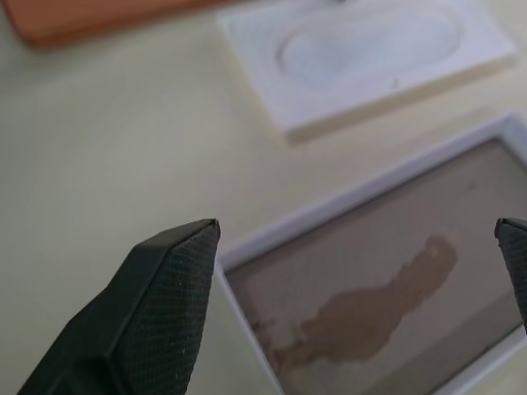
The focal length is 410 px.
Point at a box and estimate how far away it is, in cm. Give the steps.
Location: (431, 276)
Edges: (382, 173), (487, 374)
Size in pixels = sqrt((487 - 382)^2 + (374 - 173)^2) = 227 px
Real size: about 9.2 cm
Depth = focal length * real size / size in pixels = 410 * 9.2 / 227 = 16.6 cm
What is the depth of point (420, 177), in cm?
19.7
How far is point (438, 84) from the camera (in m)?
0.227
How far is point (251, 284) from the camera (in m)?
0.160
